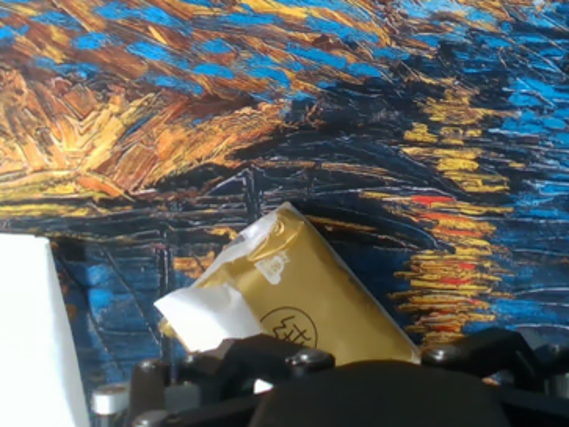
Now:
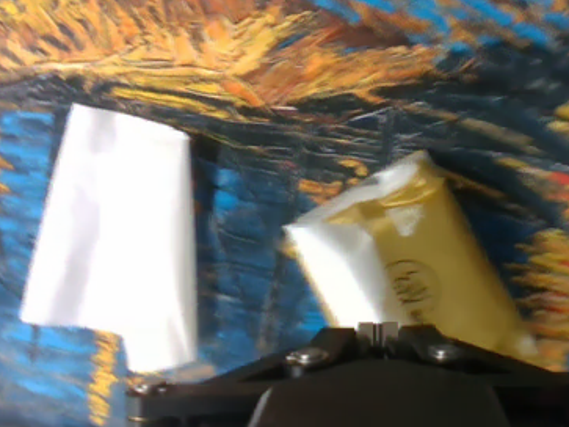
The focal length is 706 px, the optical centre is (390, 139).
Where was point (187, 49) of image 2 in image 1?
[36, 155]
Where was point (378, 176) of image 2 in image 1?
[243, 234]
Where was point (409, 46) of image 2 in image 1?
[254, 105]
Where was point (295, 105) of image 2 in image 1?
[155, 187]
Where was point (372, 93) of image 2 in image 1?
[228, 158]
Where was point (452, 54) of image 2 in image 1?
[295, 104]
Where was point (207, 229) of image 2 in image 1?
[87, 332]
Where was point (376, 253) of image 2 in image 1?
[248, 308]
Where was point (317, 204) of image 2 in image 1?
[193, 279]
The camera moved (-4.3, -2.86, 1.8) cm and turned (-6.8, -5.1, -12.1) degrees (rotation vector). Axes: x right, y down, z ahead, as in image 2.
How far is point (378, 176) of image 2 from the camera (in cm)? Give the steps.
Match in image 1: (243, 234)
Lens distortion: small
Without the rotation = (243, 234) rotated by (6.8, 5.1, 12.1) degrees = (300, 124)
Disparity in x = 300 - 378 = -78 px
Pixels from centre = 300 - 390 = -90 px
Depth = (focal length · move right - pixels from centre · move ahead) / disparity = (706 · (-4.3) - (-90) · 1.8) / (-78) = (-3035.8 - (-162)) / (-78) = -2873.8 / (-78) = 36.8 cm
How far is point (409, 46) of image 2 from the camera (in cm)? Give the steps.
Match in image 1: (254, 105)
Lens distortion: small
Without the rotation = (254, 105) rotated by (6.8, 5.1, 12.1) degrees = (335, 0)
Disparity in x = 335 - 409 = -74 px
Pixels from centre = 335 - 390 = -55 px
Depth = (focal length · move right - pixels from centre · move ahead) / disparity = (706 · (-4.3) - (-55) · 1.8) / (-74) = (-3035.8 - (-99)) / (-74) = -2936.8 / (-74) = 39.7 cm
